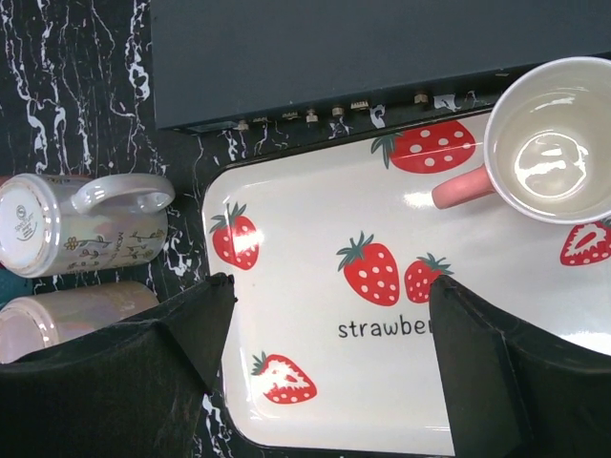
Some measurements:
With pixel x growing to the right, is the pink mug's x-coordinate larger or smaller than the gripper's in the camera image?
larger
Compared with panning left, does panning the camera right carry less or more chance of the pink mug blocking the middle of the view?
more
